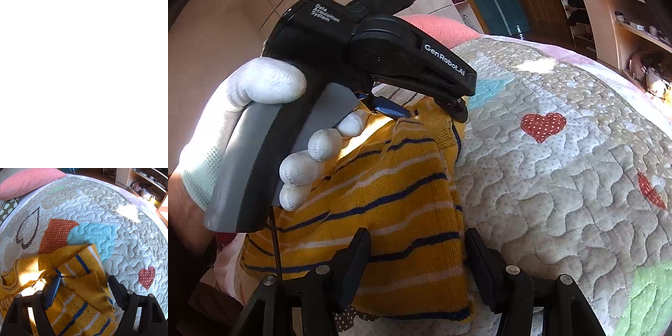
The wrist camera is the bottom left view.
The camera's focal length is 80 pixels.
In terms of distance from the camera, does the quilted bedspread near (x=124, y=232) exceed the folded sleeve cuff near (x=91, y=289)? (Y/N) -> Y
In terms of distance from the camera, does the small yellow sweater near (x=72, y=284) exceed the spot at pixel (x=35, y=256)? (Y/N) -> N
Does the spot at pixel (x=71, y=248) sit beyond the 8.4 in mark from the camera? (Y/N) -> N
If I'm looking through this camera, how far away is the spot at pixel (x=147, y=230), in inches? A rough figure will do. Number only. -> 5
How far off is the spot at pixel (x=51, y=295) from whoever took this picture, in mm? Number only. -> 72
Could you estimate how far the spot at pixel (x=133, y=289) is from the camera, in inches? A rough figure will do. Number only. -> 4
